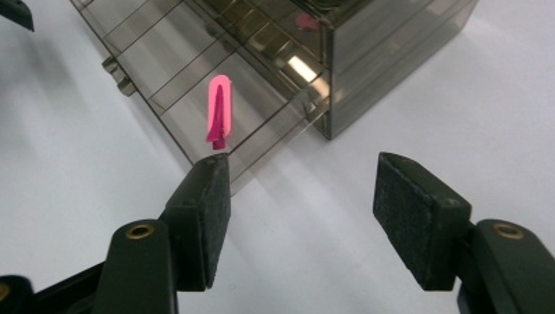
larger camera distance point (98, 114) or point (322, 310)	Point (98, 114)
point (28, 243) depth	21.6 centimeters
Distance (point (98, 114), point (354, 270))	23.2 centimeters
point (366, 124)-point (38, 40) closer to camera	Point (366, 124)
